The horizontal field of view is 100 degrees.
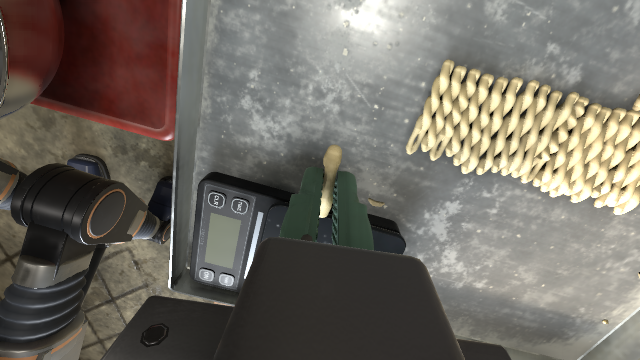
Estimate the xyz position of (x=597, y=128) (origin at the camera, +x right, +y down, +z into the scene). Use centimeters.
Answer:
(21.5, -4.0, 20.9)

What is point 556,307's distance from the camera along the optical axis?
0.996 feet

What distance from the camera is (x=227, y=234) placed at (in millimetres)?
257

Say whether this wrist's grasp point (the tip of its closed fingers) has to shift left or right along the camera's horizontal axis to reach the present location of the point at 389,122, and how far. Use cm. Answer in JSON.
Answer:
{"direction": "right", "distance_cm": 5.2}

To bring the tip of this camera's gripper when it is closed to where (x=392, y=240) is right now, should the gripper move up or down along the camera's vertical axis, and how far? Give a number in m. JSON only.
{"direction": "down", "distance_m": 0.053}

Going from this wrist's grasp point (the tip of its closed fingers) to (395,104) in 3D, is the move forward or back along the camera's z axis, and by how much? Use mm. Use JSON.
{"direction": "forward", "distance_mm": 49}

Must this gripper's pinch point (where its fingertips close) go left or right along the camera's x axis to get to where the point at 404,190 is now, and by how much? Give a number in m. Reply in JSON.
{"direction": "right", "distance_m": 0.073}

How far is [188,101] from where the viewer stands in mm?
205

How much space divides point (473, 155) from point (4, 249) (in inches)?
61.21

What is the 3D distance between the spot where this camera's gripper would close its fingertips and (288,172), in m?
0.09

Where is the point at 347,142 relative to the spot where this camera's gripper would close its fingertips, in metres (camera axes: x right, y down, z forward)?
(0.018, -0.033, 0.065)

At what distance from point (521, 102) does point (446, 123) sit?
0.182ft

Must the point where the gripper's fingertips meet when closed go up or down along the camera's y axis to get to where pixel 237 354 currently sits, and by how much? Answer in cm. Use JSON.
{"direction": "down", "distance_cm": 1.9}

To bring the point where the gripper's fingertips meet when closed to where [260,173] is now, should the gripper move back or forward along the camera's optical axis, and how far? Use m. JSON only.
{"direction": "forward", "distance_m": 0.082}

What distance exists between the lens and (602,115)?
8.15 inches

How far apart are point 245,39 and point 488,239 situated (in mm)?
286

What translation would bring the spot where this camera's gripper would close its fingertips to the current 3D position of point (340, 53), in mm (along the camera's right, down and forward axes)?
(10, -96, 35)

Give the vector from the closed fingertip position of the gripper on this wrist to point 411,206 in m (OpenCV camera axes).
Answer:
(0.082, 0.024, 0.089)

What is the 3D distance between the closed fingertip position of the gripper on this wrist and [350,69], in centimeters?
9.6

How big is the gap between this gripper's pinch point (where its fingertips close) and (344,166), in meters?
0.08
